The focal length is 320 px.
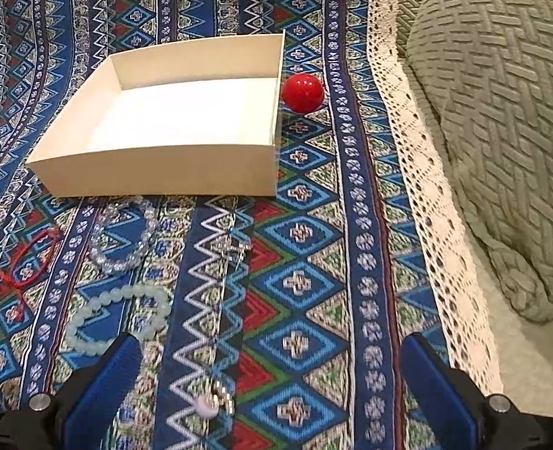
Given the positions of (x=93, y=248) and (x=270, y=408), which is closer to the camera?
(x=270, y=408)

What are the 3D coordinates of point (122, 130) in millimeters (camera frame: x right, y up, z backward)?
(-152, 97, -282)

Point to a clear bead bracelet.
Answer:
(125, 241)

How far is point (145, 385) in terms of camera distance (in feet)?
0.492

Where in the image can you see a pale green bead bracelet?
(116, 314)

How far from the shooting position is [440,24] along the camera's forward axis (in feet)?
0.715

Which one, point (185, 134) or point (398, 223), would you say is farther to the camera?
point (185, 134)

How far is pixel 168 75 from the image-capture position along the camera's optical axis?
31.6 cm

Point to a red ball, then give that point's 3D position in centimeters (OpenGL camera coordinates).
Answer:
(303,93), at (2.1, 10.3, -23.3)

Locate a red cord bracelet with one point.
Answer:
(27, 261)

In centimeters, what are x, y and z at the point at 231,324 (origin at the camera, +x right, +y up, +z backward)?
(-2.5, -5.6, -17.2)

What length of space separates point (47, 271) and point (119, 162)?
0.334 ft

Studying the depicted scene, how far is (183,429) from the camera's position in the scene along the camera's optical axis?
0.446 feet

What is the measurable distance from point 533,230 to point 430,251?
73 mm

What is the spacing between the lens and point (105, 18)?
0.320 m

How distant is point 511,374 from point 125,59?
448 millimetres

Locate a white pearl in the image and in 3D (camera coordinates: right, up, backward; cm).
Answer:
[205,406], at (-3.6, -9.3, -14.3)

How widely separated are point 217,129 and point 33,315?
0.215 m

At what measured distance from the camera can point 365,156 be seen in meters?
0.246

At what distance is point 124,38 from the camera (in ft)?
1.104

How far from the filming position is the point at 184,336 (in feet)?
0.548

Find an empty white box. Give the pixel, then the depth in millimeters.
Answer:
(166, 163), 199 millimeters

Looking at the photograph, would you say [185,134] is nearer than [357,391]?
No
